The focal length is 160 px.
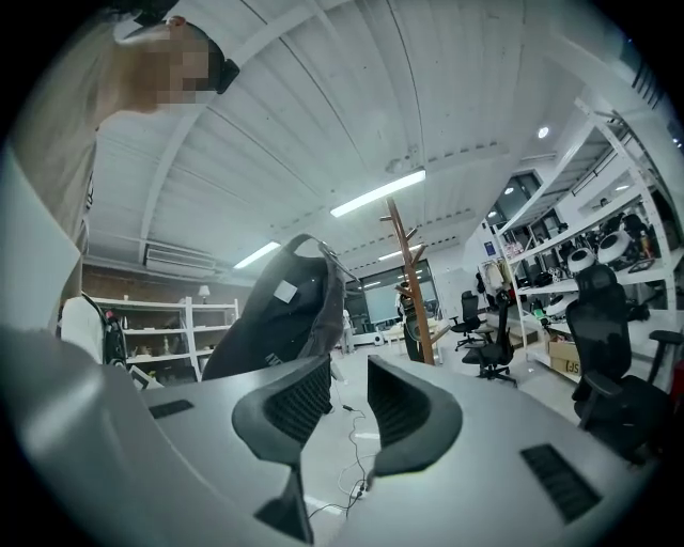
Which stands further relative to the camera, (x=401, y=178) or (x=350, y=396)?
(x=350, y=396)

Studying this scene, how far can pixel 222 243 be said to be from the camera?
2485 mm

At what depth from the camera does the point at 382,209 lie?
2.64 m

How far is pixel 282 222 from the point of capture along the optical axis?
2.45 m

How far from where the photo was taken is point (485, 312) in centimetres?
409.5

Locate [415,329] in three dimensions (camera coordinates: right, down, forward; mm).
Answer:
(1060, 825, 2331)

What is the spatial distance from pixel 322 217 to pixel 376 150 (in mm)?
1226

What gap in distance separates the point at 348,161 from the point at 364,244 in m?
2.44

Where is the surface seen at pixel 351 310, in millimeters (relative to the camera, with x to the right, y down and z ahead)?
(147, 1180, 5531)

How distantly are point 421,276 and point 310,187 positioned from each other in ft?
14.50

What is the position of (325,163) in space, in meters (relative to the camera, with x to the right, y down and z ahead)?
(-0.238, -1.251, 1.571)

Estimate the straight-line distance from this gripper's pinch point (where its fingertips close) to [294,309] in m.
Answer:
0.16

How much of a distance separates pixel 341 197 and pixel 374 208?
68.9 centimetres

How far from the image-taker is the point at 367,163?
1.66 m

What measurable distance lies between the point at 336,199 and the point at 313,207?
0.36 metres

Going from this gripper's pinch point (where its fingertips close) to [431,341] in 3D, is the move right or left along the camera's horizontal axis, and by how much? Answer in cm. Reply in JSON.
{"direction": "right", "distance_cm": 29.6}

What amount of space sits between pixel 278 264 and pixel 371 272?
5.12 metres

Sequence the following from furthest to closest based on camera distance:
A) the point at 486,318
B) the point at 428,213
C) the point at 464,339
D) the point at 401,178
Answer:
the point at 486,318 → the point at 464,339 → the point at 428,213 → the point at 401,178

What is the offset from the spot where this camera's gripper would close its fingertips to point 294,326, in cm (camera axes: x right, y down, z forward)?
(-7.6, 2.6, 13.5)

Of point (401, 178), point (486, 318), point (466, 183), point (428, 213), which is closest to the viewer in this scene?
point (401, 178)

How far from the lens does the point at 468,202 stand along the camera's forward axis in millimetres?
2666

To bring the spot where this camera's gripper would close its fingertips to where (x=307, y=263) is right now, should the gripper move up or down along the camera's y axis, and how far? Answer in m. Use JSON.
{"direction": "up", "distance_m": 0.075}

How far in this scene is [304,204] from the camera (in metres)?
2.15

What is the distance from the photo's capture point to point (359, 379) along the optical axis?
2.82 m

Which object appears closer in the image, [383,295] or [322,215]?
[322,215]

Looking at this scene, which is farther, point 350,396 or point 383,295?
point 383,295

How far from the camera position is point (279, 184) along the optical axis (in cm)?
169.5
